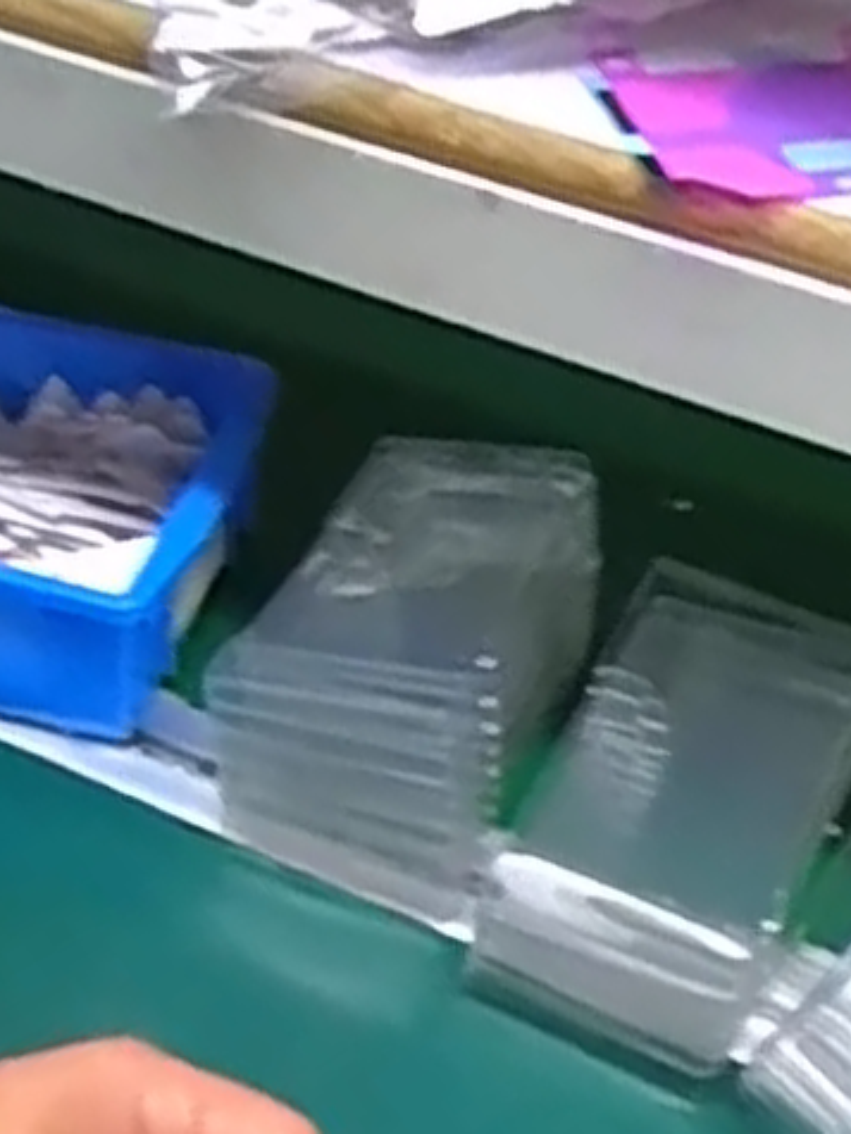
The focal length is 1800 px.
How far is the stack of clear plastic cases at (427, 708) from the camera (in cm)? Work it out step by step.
Endpoints: (497, 443), (304, 873)
Actual span ≈ 14.2 cm
Span in pixels = √((497 − 304)² + (873 − 443)²) = 471 px
Distance from the camera = focal length × actual span / span in pixels = 1800 × 14.2 / 471 = 54.3 cm
